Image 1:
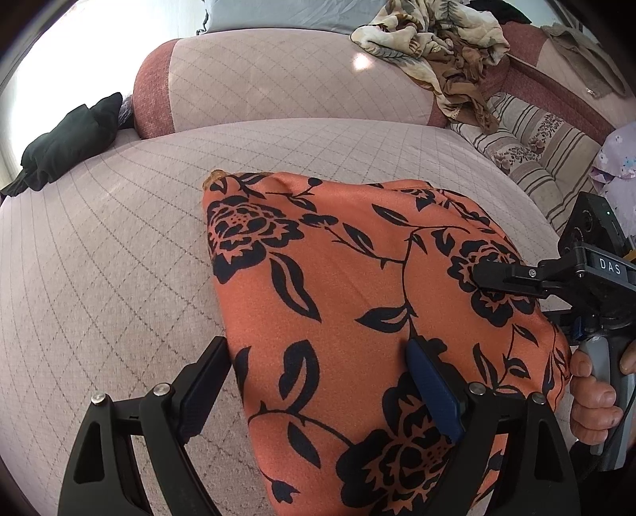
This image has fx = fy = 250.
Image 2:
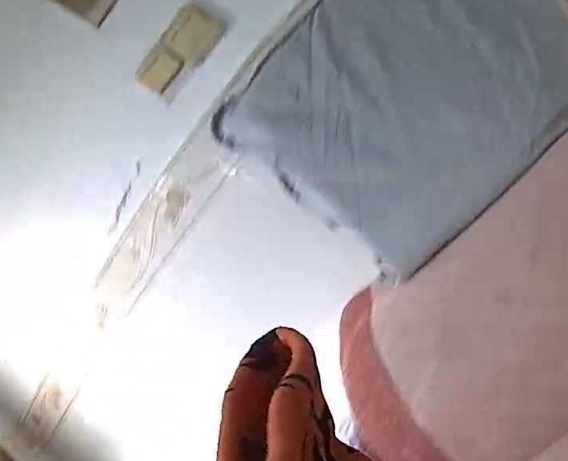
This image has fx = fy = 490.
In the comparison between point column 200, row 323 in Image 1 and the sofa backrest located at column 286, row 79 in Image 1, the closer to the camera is point column 200, row 323 in Image 1.
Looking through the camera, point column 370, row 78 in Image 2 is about 647 mm away.
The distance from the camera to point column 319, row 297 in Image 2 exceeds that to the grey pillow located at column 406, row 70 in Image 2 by 220 mm.
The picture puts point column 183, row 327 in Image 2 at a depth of 929 mm.
